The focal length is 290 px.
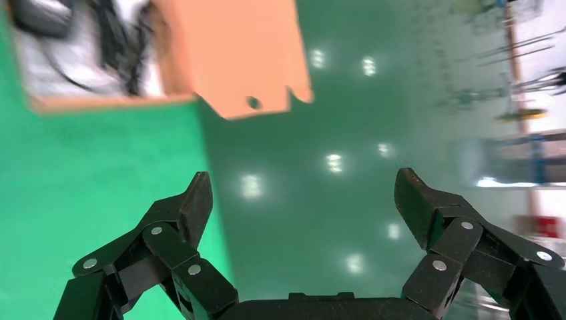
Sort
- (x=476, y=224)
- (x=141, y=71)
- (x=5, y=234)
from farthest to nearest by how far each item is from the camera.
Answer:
(x=141, y=71), (x=5, y=234), (x=476, y=224)

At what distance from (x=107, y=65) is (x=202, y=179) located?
1.165 ft

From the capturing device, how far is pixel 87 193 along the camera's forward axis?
14.05 inches

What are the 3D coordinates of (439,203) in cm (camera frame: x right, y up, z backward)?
(6.1, -1.6, -11.5)

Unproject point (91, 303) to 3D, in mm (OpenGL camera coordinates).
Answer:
(-49, -36, -73)

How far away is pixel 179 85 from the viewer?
1.436 feet

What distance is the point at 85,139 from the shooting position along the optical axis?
364 millimetres

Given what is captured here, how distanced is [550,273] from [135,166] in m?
0.42

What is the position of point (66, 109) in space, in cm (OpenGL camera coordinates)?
(-26.8, 6.6, -35.4)

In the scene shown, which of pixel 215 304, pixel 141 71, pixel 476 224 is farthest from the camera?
pixel 141 71

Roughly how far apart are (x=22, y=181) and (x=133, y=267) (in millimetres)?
330

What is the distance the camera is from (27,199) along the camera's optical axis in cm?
31.8

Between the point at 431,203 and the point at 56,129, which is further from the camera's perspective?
the point at 56,129

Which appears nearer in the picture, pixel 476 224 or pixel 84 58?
pixel 476 224

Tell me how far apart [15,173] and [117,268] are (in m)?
0.33

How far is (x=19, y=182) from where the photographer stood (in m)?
0.32

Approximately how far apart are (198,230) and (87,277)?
1.92 inches

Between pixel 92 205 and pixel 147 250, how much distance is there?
1.061ft

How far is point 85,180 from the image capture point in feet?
1.17

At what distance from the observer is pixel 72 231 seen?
34.1cm

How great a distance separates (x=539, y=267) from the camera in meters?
0.08

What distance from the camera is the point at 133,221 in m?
0.39

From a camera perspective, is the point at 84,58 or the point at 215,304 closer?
the point at 215,304
